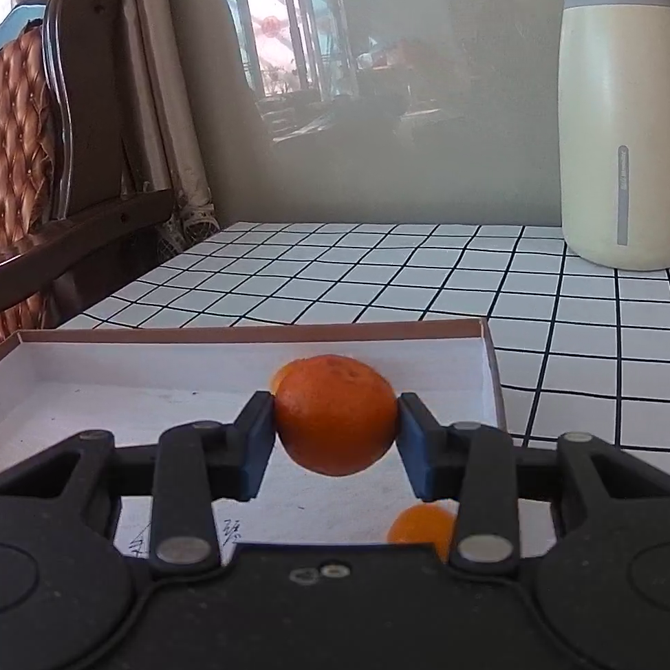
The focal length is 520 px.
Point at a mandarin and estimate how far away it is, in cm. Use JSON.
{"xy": [337, 414], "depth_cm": 12.6}
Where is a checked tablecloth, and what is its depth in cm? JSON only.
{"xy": [659, 331], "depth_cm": 29.2}
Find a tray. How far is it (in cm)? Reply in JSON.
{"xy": [253, 333], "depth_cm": 29.2}
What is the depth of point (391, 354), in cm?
27.4
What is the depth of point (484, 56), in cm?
48.8
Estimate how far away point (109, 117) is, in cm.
61.5
